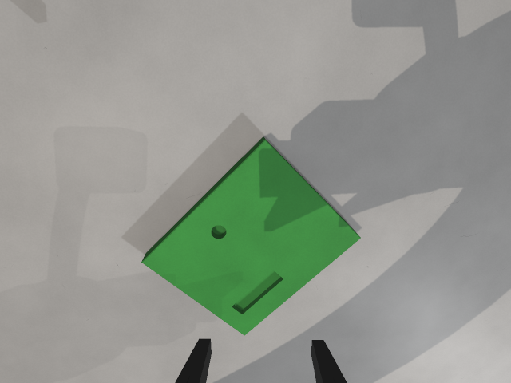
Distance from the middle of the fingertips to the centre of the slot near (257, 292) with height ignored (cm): 4 cm
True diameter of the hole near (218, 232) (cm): 1 cm
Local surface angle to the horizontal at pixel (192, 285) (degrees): 0 deg
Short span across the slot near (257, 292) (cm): 1 cm
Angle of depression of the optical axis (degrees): 70 deg
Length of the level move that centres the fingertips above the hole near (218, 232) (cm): 2 cm
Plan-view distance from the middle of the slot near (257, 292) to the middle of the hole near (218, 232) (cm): 5 cm
